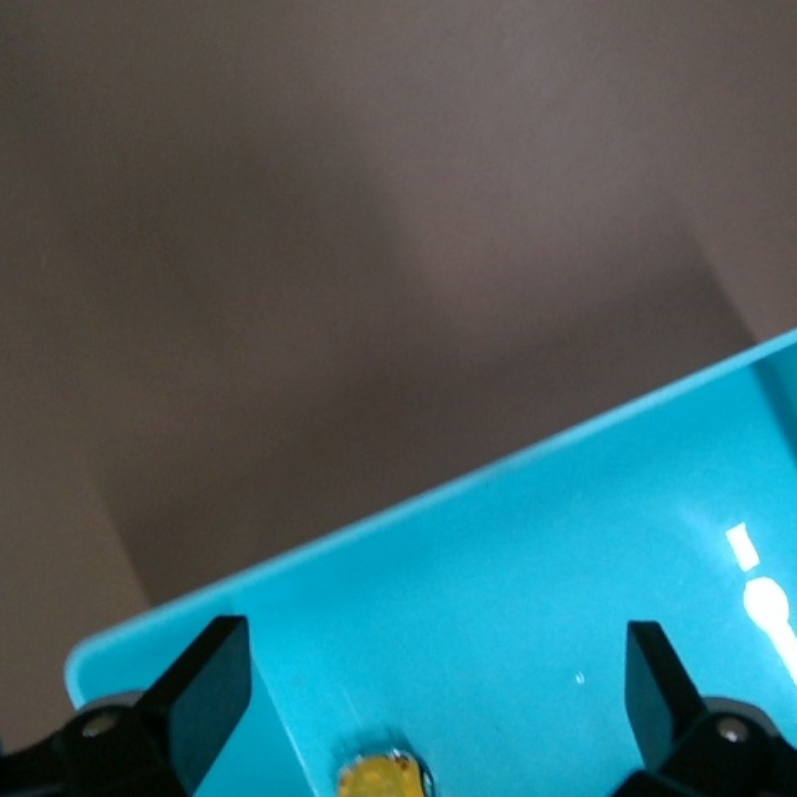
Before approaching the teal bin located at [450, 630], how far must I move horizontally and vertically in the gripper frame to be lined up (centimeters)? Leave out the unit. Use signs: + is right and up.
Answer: [-0.5, -7.5]
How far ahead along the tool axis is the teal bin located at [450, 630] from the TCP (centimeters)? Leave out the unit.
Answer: 15.4
